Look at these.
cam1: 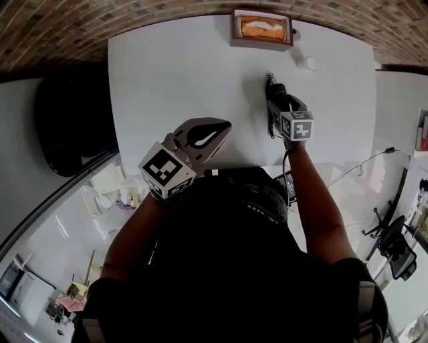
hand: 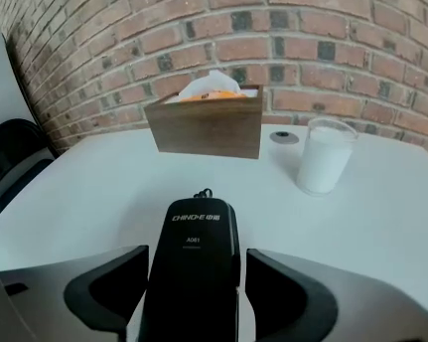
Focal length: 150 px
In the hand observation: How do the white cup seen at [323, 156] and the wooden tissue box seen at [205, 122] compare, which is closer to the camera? The white cup.
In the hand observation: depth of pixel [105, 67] 33.1 cm.
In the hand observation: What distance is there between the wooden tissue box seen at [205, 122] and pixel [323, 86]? 29.8 cm.
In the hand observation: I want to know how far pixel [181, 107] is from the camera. 22.6 cm.
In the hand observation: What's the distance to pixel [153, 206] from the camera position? 19.4 cm.
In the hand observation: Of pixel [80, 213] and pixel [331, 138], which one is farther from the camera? Pixel [80, 213].
